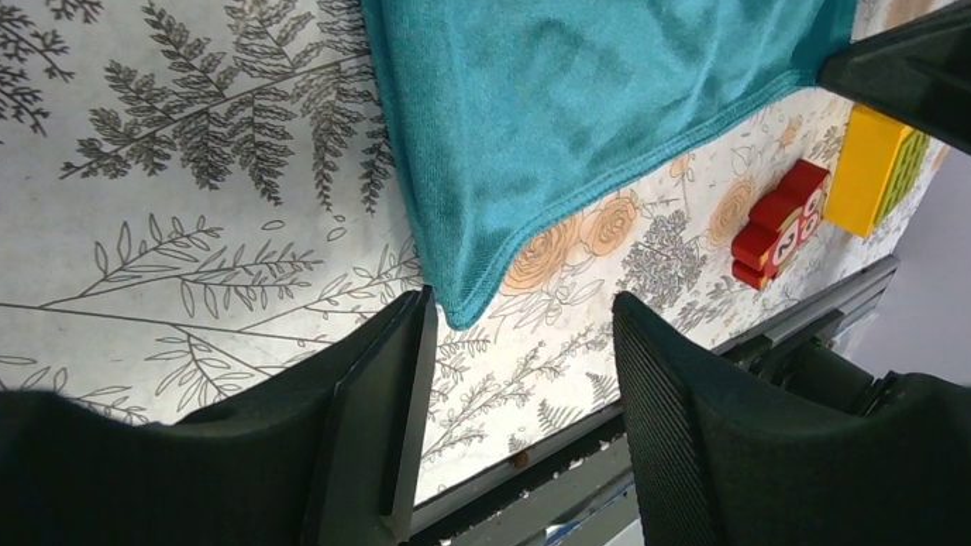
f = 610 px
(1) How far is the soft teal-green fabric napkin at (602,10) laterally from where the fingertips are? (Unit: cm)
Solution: 2.3 centimeters right.
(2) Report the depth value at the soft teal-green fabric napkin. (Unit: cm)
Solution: 17.5 centimeters.
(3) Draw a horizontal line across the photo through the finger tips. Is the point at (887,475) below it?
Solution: Yes.
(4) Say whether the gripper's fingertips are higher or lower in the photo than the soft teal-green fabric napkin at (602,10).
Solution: Lower.
